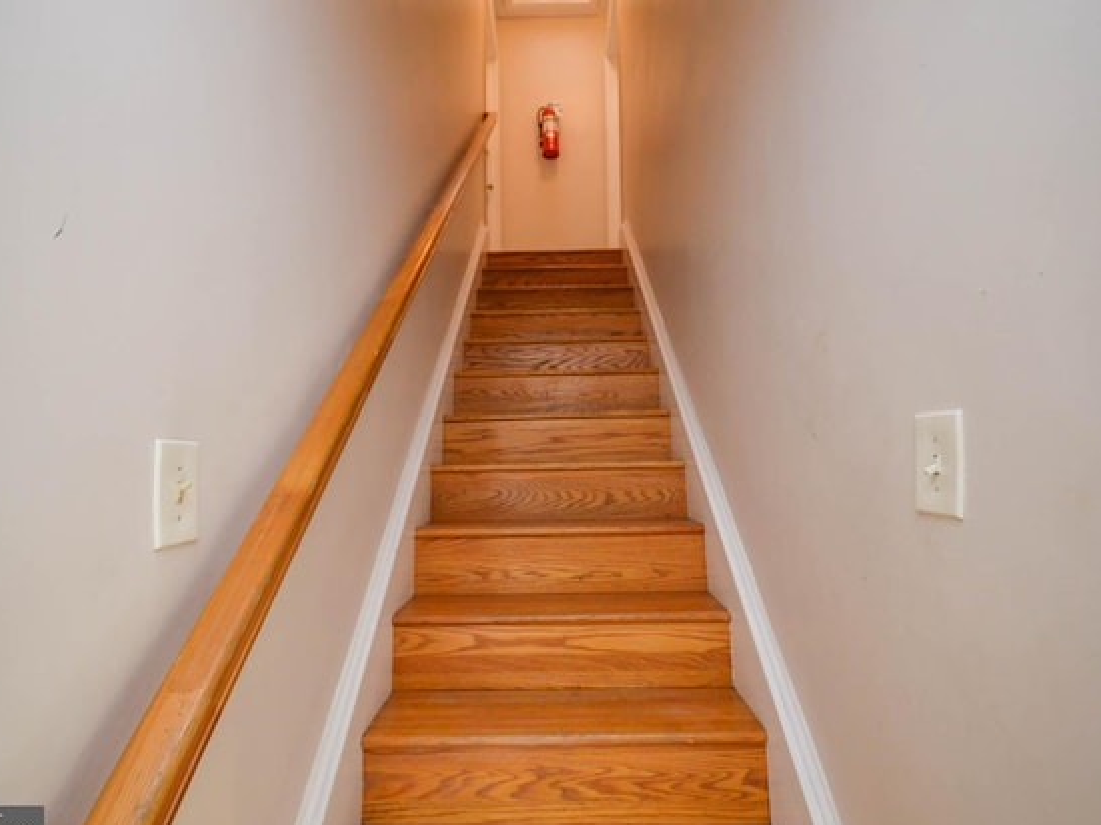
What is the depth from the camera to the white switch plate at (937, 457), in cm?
68.1
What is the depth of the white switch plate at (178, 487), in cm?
64.9
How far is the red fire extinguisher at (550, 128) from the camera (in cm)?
420.3
